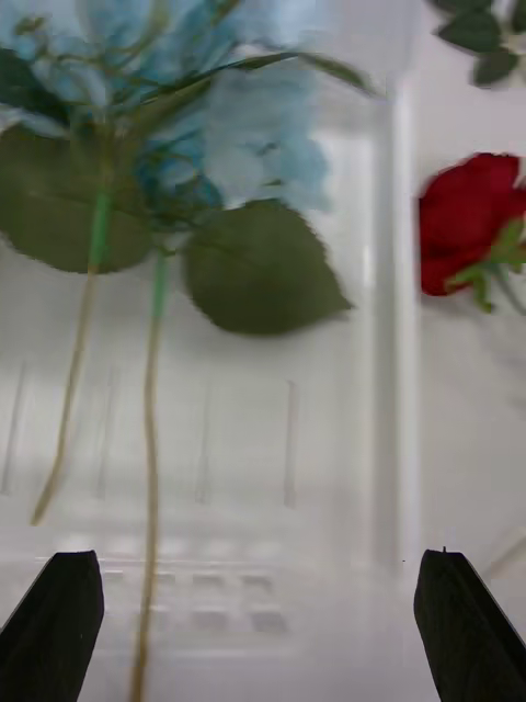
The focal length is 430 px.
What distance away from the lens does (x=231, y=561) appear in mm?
247

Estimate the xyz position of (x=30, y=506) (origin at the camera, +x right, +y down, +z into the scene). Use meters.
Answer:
(-0.129, 0.087, 0.239)

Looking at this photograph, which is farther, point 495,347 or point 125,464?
point 495,347

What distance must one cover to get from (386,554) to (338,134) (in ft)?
0.968

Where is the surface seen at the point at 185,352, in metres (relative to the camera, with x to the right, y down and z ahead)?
(-0.047, 0.001, 0.269)

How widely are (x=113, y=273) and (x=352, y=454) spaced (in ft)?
0.625

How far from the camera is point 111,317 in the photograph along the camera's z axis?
0.266m

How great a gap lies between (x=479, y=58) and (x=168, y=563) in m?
0.448

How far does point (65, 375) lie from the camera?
0.838ft

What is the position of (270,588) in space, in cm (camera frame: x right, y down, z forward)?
(0.6, 14.0, 25.3)

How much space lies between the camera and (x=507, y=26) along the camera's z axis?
1.179ft

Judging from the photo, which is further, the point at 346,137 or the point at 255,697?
the point at 346,137

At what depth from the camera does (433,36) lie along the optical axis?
35.6 centimetres

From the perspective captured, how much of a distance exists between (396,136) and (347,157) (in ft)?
0.133

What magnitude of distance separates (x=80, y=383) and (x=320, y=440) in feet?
0.496

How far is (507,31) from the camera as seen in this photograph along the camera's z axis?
0.359 meters

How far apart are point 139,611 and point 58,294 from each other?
19.3 centimetres

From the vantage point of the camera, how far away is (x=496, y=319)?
31.3cm

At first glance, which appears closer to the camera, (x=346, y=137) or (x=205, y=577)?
(x=205, y=577)

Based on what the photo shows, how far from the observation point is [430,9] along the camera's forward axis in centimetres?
36.1

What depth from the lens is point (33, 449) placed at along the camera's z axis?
0.245 m
